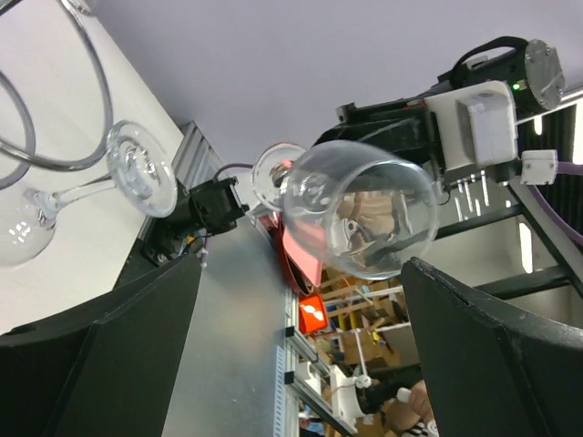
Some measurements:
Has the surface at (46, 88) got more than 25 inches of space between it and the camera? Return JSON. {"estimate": false}
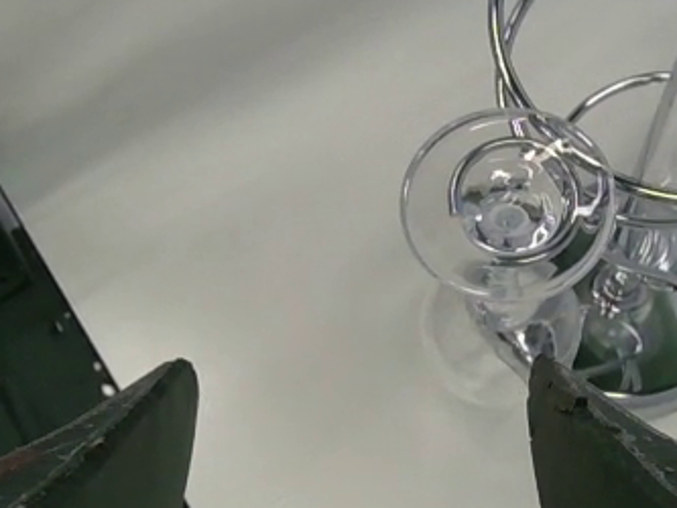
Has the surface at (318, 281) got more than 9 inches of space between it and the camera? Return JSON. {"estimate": true}
